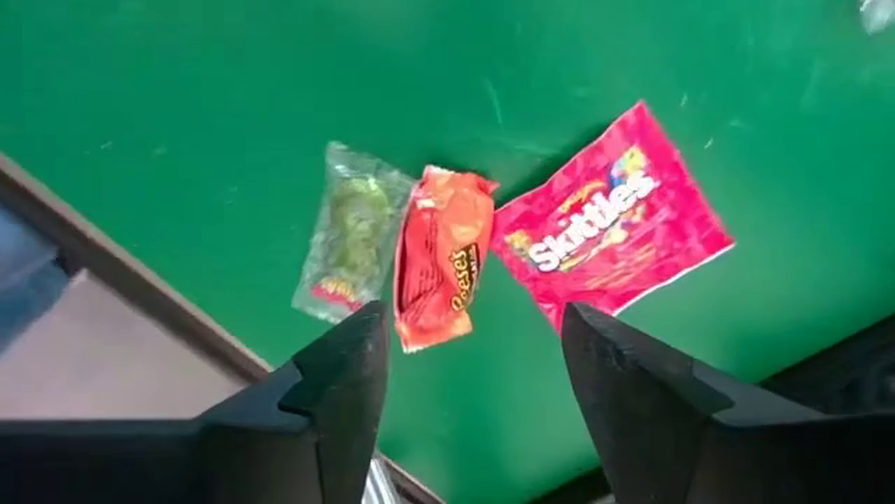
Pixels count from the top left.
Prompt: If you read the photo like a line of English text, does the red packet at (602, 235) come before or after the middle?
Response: after

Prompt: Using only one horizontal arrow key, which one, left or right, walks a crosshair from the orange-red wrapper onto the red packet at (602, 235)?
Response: right

